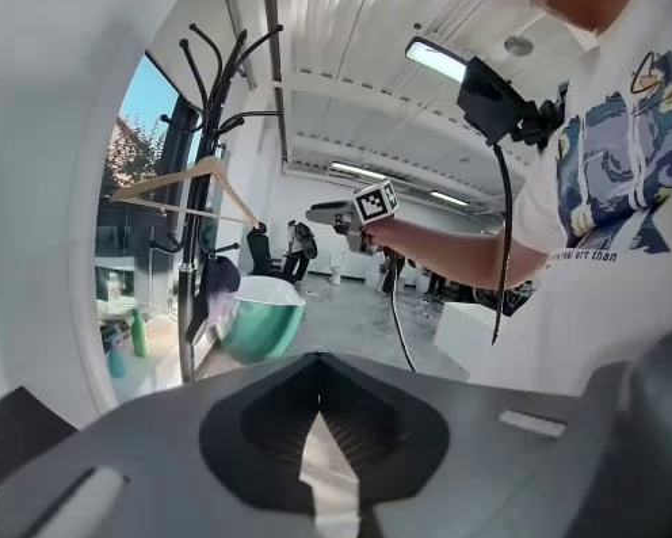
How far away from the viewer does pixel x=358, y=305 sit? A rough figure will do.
Roughly 3.5 metres.
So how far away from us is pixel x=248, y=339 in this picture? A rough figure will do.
Roughly 1.3 metres.
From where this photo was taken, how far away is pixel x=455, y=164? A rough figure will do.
Roughly 3.3 metres.
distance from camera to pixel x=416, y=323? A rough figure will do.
Roughly 3.1 metres.
